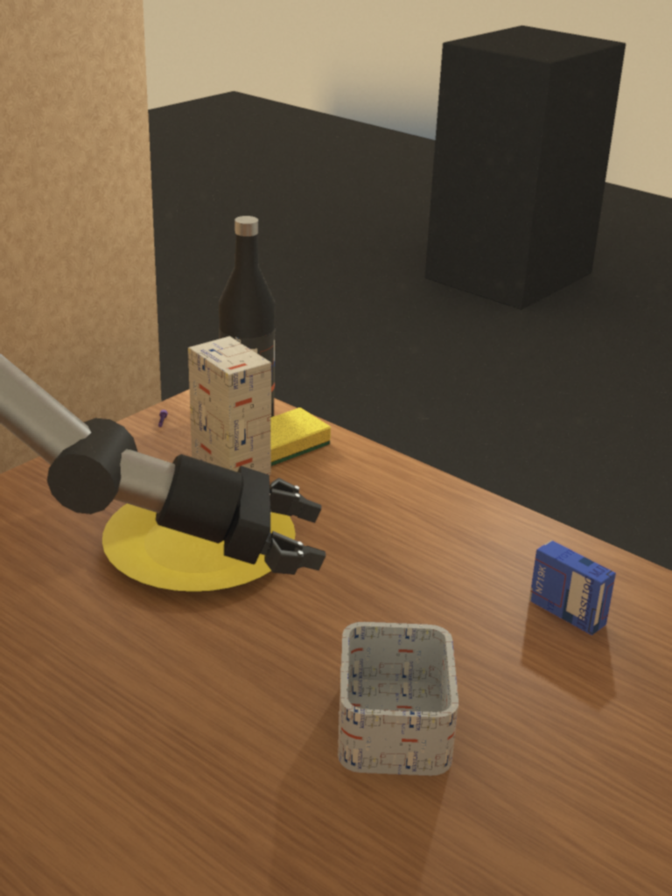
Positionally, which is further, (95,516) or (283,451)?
(283,451)

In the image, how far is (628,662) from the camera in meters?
1.242

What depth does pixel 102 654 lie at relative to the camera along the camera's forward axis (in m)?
1.226

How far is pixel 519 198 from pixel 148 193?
273.2cm

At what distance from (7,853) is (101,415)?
0.949 m

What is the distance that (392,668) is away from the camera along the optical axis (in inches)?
46.93

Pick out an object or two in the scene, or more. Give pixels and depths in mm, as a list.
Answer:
- sponge (297, 435): 1588 mm
- box (571, 586): 1276 mm

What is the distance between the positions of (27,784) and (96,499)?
10.60 inches

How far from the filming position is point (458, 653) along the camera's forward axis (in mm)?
1247

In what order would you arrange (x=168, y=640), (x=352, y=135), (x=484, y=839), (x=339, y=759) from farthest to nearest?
(x=352, y=135), (x=168, y=640), (x=339, y=759), (x=484, y=839)

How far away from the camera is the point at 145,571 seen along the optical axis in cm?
133.5

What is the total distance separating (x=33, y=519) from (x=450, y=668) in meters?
0.594

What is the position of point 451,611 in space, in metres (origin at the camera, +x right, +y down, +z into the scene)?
(0.130, 0.182, 1.309)

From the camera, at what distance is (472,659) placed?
123.9 cm

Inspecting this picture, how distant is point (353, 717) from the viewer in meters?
1.062

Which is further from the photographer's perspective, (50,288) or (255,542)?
(50,288)

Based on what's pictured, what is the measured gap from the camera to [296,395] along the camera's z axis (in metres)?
3.777

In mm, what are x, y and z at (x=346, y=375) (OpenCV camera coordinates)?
(36, -241, 3911)
